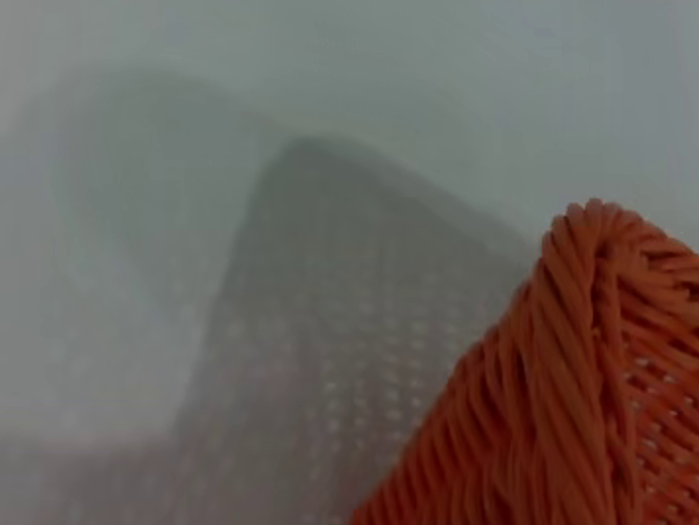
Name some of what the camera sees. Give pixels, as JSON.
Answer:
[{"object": "basket", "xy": [645, 502]}]

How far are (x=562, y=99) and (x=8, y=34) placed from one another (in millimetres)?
173

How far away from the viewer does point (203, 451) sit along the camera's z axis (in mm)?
235

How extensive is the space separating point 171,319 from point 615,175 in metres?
0.17

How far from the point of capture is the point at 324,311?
0.27 metres

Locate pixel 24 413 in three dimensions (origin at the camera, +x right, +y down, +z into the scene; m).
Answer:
(-0.057, 0.027, 0.210)

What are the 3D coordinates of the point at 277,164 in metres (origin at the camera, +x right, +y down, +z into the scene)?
(-0.016, -0.022, 0.264)

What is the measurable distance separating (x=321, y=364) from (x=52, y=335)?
0.217ft

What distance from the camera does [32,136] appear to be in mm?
224

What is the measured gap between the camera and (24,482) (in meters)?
0.21

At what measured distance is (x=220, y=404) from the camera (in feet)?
0.79

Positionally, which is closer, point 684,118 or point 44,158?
point 44,158

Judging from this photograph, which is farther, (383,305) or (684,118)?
(684,118)

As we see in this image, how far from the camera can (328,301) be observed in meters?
0.27

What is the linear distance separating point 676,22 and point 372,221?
167 millimetres

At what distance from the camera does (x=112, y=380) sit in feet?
0.73

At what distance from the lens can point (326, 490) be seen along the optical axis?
0.839ft
